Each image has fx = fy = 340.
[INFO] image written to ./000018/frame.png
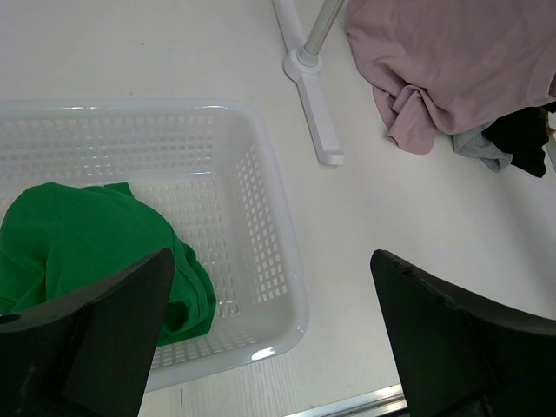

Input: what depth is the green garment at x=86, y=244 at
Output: 28.1 cm
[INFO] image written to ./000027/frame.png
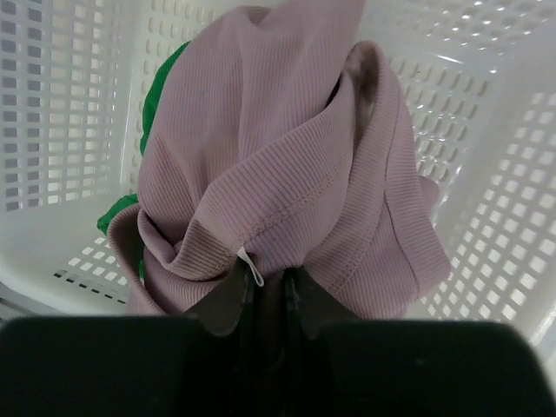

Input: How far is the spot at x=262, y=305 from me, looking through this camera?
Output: 11.4 cm
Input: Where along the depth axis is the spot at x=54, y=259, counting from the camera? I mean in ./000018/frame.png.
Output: 26.6 cm
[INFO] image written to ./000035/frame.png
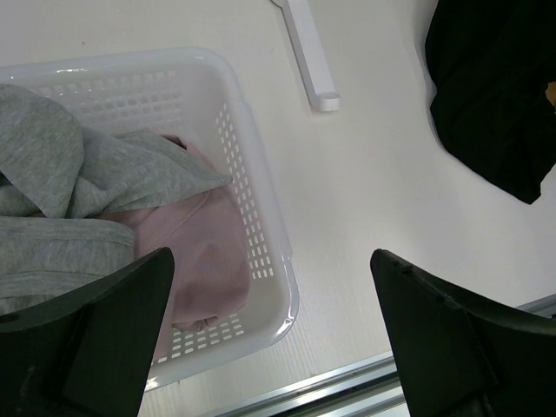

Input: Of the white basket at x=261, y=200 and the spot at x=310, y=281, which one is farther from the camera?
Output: the spot at x=310, y=281
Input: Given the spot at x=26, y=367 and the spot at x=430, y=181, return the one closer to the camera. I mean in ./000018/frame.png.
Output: the spot at x=26, y=367
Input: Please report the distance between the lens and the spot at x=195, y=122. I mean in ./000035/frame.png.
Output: 36.3 cm
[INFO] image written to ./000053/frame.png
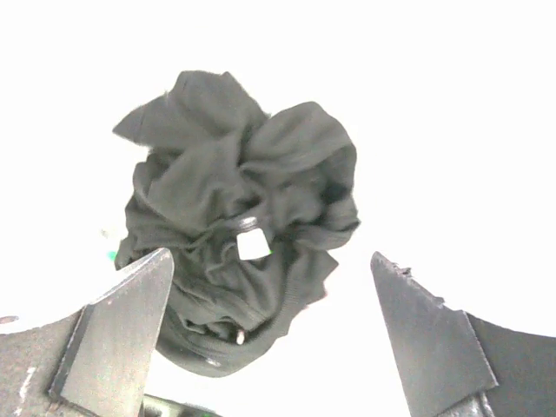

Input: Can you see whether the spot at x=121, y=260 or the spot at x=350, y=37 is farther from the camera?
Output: the spot at x=350, y=37
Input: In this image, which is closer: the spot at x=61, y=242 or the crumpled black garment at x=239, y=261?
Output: the crumpled black garment at x=239, y=261
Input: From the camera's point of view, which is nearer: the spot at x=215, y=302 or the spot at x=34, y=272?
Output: the spot at x=215, y=302
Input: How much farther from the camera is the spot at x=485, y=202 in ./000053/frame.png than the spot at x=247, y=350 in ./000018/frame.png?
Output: 13.2 cm
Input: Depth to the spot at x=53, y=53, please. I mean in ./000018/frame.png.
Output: 45.0 cm
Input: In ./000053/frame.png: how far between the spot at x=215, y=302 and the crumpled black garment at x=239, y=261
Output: 3.9 cm
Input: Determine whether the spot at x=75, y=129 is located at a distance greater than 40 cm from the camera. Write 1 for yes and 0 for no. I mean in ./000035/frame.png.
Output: 0
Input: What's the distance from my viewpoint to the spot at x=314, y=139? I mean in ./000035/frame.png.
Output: 42.0 cm
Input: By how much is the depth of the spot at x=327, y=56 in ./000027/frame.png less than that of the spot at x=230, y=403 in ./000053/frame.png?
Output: 25.8 cm
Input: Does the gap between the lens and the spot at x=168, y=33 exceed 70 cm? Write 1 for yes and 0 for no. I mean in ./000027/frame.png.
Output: 0
